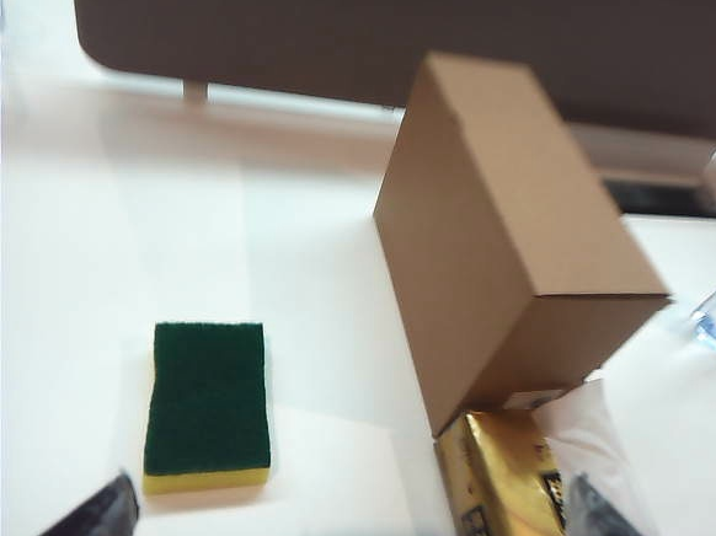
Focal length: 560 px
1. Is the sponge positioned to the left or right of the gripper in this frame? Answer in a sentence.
In the photo, the sponge is found to the left of the gripper.
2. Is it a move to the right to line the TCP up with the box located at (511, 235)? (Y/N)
Y
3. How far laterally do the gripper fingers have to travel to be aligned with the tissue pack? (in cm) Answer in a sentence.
For the fingers to line up with the tissue pack, the hand should shift 6.8 cm to the right.
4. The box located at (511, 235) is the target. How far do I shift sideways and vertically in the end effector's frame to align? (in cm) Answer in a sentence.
The alignment correction needed for the box located at (511, 235) in gripper coordinates is 6.7 cm to the right and 5.4 cm down.
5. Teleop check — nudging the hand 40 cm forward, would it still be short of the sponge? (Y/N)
N
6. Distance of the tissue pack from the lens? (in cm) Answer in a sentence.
Looking through the camera, the tissue pack is about 33.2 cm away.
